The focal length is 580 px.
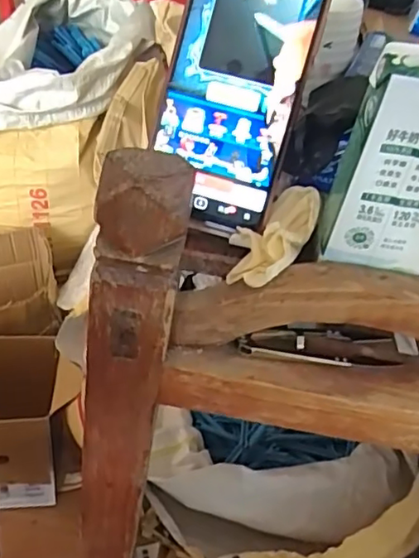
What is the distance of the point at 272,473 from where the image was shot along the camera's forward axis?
1.711ft

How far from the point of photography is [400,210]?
28.8 cm

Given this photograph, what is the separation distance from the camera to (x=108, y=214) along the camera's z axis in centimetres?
26.8

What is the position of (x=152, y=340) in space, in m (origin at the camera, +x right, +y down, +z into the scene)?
(-0.031, 0.033, 0.320)

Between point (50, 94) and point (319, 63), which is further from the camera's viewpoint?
point (50, 94)

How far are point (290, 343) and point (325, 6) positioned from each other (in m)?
0.20

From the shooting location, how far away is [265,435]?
0.69 meters

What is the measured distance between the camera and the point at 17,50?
107.0 cm

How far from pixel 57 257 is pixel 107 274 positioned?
2.851 feet

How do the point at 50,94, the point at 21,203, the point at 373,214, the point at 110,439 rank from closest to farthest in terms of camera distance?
the point at 373,214 < the point at 110,439 < the point at 50,94 < the point at 21,203

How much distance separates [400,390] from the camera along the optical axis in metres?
0.35

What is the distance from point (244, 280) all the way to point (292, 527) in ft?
0.99

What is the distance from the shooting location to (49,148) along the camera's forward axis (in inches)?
39.18

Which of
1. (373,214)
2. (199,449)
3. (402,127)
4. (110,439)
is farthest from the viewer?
(199,449)

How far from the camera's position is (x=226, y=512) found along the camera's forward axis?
0.51 m

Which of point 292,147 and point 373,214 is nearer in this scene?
point 373,214

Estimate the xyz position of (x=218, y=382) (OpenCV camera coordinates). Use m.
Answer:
(0.005, 0.059, 0.340)

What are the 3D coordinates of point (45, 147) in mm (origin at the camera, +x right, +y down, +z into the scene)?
(-287, -230, 994)

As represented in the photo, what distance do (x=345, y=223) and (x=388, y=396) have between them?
0.365 feet

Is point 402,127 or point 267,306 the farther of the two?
point 267,306

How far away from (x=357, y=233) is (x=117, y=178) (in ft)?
0.42

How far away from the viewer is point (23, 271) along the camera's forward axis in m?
1.11

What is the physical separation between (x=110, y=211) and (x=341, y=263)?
0.418ft
